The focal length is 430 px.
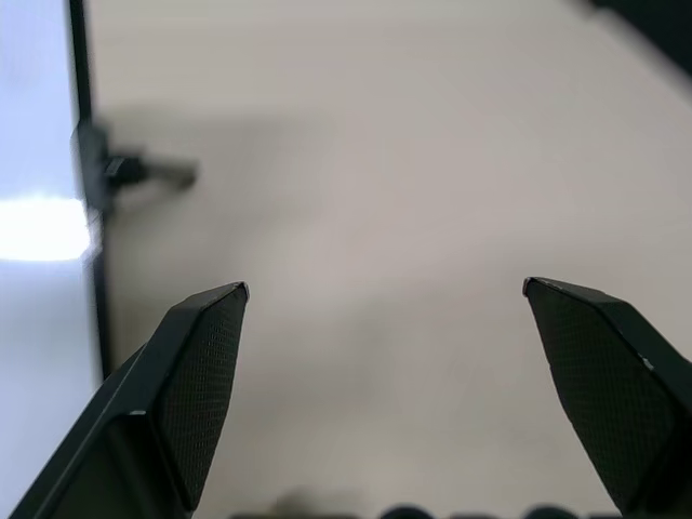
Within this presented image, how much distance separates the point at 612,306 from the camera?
76 millimetres

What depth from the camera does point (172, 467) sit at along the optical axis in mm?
64

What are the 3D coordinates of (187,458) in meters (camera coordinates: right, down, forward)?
(-0.025, 0.032, 0.068)

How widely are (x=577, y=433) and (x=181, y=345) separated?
7.6cm

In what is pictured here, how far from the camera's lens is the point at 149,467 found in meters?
0.063

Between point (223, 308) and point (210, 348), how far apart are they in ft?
0.034

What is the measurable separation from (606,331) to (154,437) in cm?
7.4

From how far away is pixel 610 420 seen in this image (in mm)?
72

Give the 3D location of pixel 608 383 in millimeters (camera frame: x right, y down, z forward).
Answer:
(46, 21, 72)

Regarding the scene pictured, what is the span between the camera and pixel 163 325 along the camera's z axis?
0.072 meters

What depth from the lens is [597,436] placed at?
7.6 cm

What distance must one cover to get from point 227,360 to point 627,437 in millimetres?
73

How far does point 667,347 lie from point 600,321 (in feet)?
0.033

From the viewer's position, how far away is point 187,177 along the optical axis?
0.714 ft

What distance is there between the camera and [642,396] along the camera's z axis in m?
0.064

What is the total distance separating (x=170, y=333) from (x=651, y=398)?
75mm

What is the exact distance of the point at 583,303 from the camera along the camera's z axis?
0.262 ft

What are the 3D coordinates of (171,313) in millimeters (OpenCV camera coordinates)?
(-30, 10, 76)
